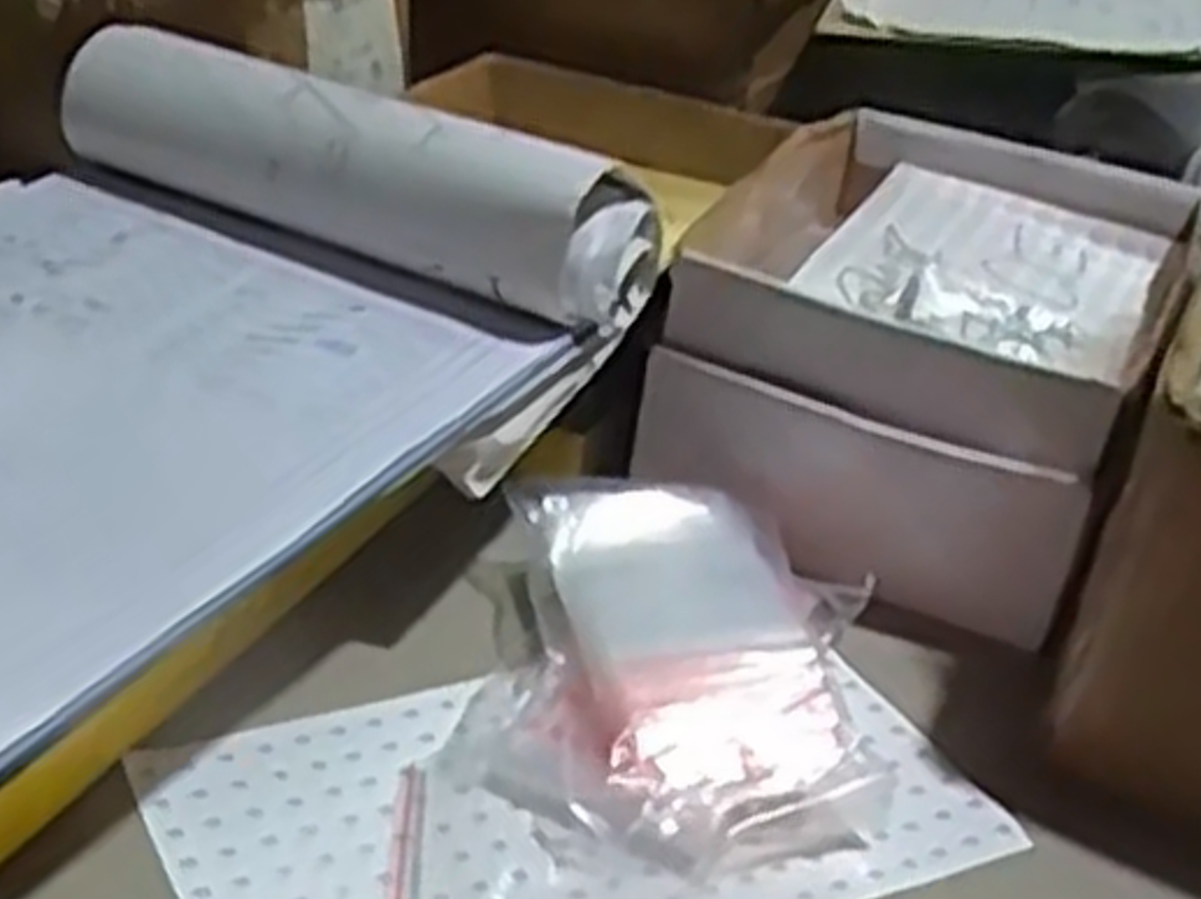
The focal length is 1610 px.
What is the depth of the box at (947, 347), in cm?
62.7
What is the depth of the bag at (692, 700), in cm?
50.0
